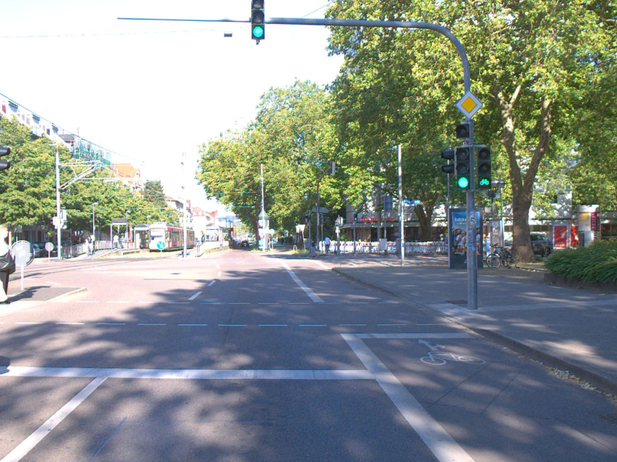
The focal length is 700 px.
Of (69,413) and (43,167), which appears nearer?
(69,413)

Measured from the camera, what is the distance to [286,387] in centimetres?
736

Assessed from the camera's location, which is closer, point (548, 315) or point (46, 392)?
point (46, 392)

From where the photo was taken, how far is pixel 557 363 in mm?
8536

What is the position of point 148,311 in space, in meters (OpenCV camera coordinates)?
(-3.31, 1.58, 14.32)

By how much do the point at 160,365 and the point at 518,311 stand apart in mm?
7867

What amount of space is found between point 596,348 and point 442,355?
1926mm

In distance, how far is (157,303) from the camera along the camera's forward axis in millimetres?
15981

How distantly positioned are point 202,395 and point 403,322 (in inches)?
250

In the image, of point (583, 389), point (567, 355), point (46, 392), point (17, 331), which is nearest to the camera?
point (46, 392)

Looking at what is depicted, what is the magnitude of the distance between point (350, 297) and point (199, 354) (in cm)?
923

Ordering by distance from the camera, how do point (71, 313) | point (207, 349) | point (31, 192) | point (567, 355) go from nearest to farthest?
point (567, 355) < point (207, 349) < point (71, 313) < point (31, 192)

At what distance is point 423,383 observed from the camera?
300 inches

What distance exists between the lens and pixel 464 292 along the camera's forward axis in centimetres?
1808

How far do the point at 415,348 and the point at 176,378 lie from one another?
370cm

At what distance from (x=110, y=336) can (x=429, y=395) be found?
18.3ft

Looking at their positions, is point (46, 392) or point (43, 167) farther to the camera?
point (43, 167)

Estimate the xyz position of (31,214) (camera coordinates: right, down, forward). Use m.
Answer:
(-28.37, -1.63, 70.47)

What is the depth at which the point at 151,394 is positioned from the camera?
22.3 feet

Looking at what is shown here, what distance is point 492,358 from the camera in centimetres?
914

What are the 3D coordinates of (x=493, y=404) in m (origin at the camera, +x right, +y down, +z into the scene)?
(1.76, 1.58, 6.71)

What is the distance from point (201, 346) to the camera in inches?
390

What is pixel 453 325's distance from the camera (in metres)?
12.3
